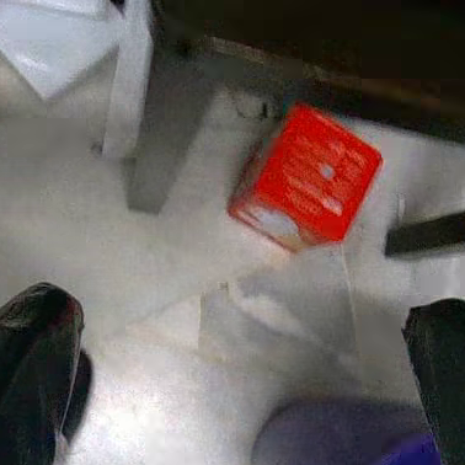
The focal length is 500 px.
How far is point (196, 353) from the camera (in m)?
0.63
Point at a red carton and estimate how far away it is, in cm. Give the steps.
Position in the image: (300, 191)
Endpoints: (273, 239), (340, 125)
Span in the image = √((340 − 273)² + (239 − 125)²) = 132 px
Real span ≈ 15.3 cm
Distance from the camera = focal length × real span / span in the image = 500 × 15.3 / 132 = 58.0 cm
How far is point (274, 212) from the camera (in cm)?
54.0
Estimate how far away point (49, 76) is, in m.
0.57
